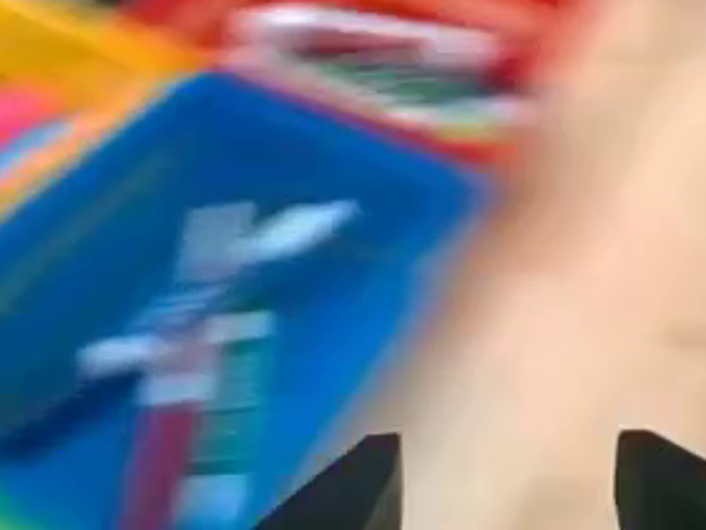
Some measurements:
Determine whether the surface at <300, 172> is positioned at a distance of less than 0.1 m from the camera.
No
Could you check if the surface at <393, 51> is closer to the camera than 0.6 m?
Yes
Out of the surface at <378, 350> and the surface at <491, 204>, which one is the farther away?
When the surface at <378, 350> and the surface at <491, 204> are compared by camera distance, the farther is the surface at <491, 204>.
